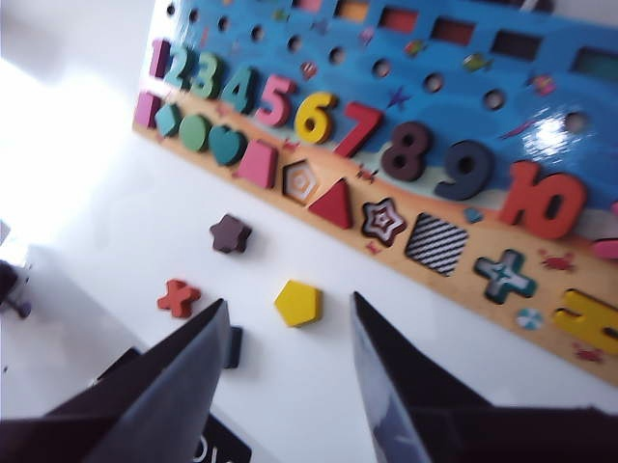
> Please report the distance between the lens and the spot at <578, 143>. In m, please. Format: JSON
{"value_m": 0.233}
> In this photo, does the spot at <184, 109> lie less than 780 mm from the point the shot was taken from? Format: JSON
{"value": true}
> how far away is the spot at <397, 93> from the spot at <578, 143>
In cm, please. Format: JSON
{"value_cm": 11.0}
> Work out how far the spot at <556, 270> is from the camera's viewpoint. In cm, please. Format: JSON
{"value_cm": 24.1}
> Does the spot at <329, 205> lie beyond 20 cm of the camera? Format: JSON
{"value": true}
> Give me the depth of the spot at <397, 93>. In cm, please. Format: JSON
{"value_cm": 28.6}
